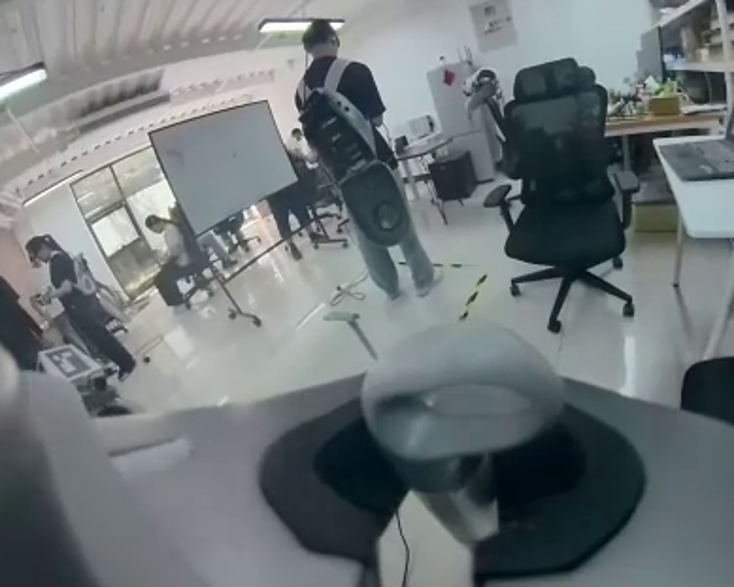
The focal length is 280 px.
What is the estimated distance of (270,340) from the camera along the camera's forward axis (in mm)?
2262

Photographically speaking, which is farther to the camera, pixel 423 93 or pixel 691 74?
pixel 423 93

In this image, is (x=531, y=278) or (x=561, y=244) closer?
(x=561, y=244)

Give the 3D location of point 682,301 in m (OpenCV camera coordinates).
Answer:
(1.424, 0.132, 0.821)

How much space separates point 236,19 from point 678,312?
4965 mm

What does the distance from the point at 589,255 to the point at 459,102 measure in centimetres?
283.0

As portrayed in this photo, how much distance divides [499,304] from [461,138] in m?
2.485

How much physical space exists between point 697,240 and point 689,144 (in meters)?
1.001

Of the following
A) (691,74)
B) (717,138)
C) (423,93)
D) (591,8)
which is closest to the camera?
(717,138)

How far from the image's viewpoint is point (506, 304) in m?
1.459

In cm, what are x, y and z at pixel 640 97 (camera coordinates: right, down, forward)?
(171.6, -123.6, 97.6)

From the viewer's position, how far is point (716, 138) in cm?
39.9

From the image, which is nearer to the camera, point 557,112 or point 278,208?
point 557,112

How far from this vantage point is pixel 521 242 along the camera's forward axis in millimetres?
1071

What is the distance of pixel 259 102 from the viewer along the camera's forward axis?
98.70 inches

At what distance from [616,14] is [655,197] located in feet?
7.614

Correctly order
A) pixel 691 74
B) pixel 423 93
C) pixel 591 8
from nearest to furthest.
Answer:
pixel 691 74 < pixel 591 8 < pixel 423 93

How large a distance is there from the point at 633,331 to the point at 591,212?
587 mm

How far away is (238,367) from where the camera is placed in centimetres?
215.5

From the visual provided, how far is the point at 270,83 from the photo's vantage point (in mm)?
4650

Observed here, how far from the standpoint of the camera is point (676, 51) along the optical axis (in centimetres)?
85.3

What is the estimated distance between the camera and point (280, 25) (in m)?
2.353

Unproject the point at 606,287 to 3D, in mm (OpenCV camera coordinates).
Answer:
(1092, 26, 1025)
